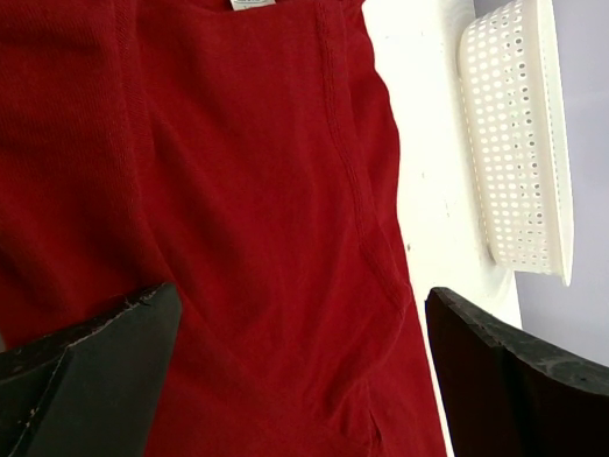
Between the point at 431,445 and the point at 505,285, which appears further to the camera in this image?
the point at 505,285

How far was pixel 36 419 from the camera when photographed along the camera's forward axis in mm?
77

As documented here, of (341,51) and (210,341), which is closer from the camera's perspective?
(210,341)

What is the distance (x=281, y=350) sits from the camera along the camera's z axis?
187 millimetres

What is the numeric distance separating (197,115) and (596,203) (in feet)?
2.343

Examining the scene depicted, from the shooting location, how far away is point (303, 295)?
204 millimetres

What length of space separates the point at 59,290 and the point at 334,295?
0.136 meters

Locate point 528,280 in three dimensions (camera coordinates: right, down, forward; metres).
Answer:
(0.391, 0.091, 0.784)

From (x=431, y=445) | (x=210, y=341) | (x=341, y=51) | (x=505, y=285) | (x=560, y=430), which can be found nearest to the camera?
(x=560, y=430)

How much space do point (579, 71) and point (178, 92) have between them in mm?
662

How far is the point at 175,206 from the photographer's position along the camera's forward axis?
0.492ft

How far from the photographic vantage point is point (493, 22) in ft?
1.584

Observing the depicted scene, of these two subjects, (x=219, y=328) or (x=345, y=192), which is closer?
(x=219, y=328)

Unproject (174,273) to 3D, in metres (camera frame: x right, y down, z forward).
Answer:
(-0.041, 0.014, 0.146)

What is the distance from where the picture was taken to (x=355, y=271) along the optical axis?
0.797 ft

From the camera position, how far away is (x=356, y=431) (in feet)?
0.703

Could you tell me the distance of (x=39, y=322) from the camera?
0.369 ft

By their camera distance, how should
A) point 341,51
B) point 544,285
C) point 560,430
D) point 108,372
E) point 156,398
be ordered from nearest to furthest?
1. point 560,430
2. point 108,372
3. point 156,398
4. point 341,51
5. point 544,285

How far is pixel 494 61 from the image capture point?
0.476m

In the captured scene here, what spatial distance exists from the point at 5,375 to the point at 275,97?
0.145 meters

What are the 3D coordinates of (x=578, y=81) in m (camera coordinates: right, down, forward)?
(0.386, -0.208, 0.636)

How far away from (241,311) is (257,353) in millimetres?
19

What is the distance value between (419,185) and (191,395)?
28.4 centimetres
